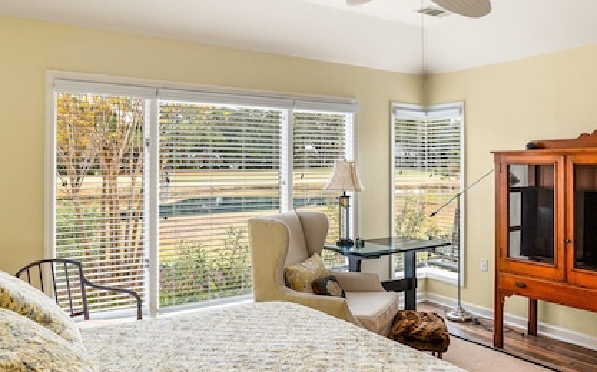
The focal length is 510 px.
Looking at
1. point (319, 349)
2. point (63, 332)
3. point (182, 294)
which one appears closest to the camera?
point (63, 332)

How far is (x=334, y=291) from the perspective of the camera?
359 cm

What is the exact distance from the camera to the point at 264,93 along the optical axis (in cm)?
440

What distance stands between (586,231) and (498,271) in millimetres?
776

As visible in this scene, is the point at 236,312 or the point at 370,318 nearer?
the point at 236,312

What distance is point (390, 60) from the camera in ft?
16.6

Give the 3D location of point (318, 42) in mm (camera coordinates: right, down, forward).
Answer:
(178, -1248, 4493)

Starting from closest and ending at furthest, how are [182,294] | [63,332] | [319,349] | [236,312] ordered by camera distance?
[63,332], [319,349], [236,312], [182,294]

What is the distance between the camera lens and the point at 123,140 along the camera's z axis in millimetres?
3789

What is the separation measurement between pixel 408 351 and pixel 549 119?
3129 mm

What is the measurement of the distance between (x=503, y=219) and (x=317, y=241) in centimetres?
151

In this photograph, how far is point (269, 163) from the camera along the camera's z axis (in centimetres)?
452

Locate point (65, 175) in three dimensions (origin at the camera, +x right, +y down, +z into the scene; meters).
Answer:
(-1.60, -0.07, 3.59)

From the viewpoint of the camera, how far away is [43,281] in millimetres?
3444

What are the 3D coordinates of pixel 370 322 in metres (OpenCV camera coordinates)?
(0.47, 0.89, 3.30)

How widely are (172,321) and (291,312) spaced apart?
591mm

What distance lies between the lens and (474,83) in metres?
4.97

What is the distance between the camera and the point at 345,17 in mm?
4294

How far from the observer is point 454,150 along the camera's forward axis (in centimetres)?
526

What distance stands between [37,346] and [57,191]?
258 cm

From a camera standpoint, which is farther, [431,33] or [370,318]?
[431,33]

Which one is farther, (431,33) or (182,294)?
(431,33)

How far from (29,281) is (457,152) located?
3.98 metres
